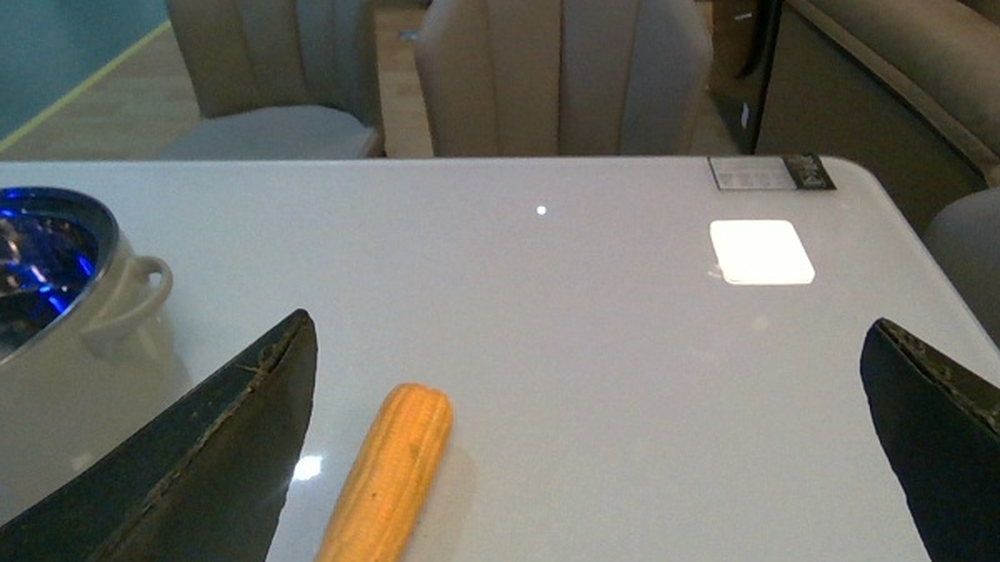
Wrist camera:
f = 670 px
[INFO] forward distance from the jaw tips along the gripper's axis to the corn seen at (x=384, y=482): 17.9 centimeters
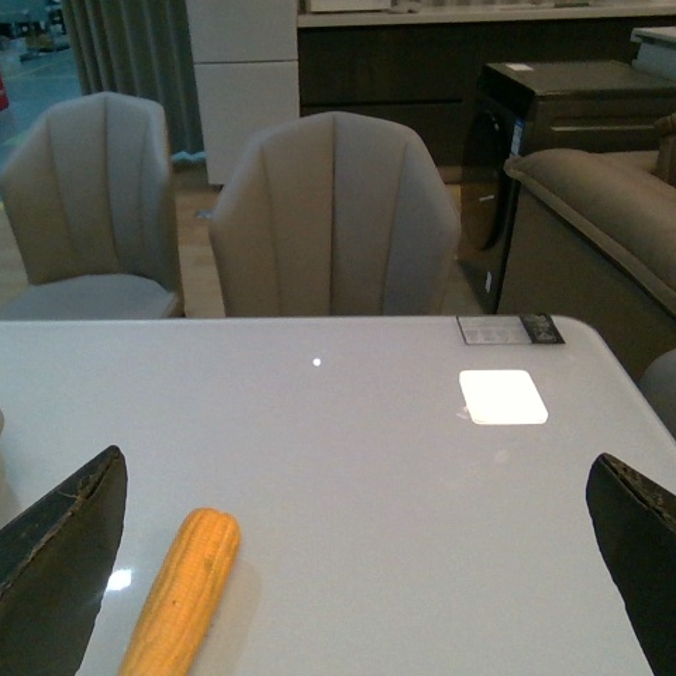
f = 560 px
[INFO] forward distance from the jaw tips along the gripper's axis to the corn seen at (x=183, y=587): 18.3 centimeters
